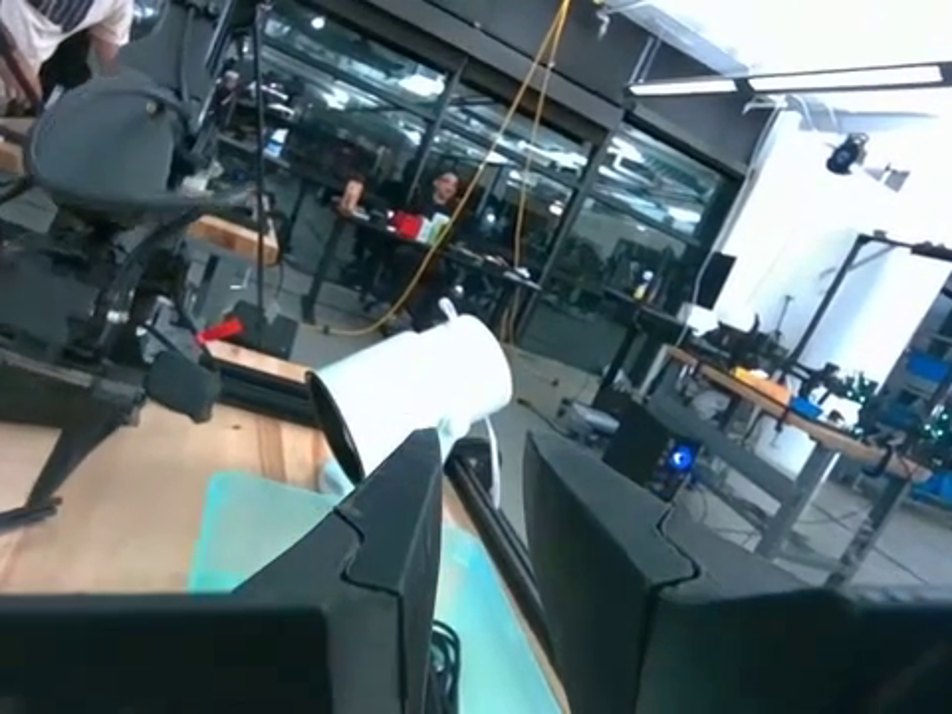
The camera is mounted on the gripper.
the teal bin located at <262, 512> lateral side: left
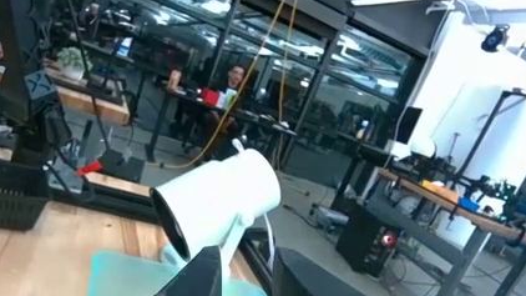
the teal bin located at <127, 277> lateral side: left
